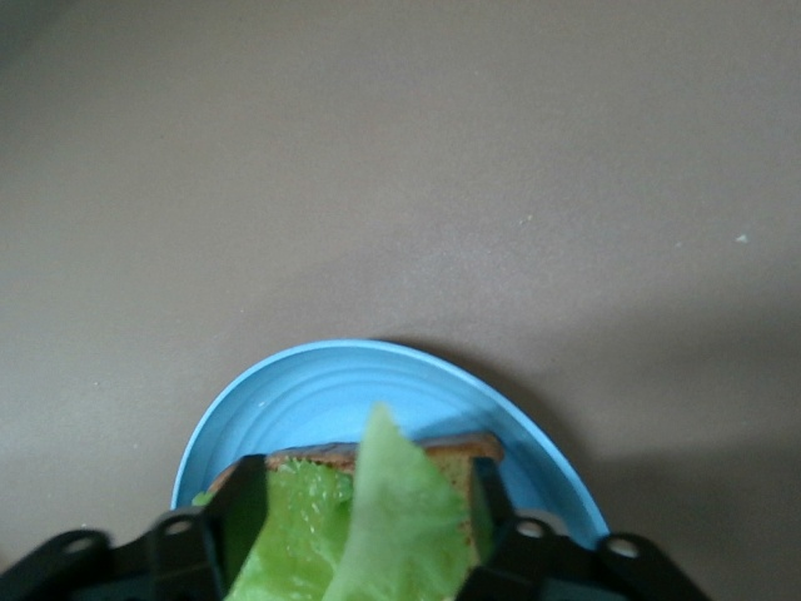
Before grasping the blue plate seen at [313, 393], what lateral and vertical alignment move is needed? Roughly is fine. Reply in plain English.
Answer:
Before approaching the blue plate seen at [313, 393], the arm must first move 3cm to the left and 2cm up.
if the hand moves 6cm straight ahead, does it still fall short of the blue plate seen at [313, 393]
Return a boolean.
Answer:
False
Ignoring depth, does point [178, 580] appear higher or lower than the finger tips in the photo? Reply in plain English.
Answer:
In the photo, point [178, 580] appears lower than the finger tips.
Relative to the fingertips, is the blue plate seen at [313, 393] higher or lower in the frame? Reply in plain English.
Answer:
The blue plate seen at [313, 393] is higher in the frame.
